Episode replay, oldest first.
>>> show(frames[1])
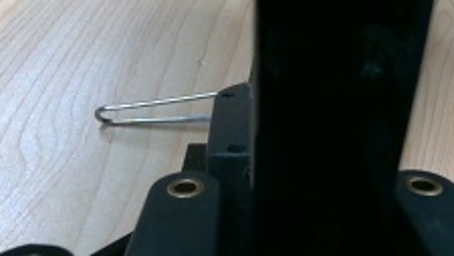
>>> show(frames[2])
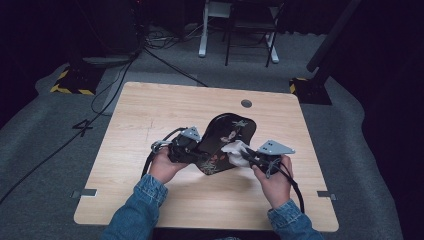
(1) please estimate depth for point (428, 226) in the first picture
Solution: 6.7 centimetres.
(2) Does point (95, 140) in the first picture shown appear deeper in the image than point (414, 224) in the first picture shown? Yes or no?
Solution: yes
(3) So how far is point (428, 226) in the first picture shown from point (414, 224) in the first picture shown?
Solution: Straight line: 0.2 centimetres.
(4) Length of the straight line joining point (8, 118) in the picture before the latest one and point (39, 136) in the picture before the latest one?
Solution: 1.6 centimetres
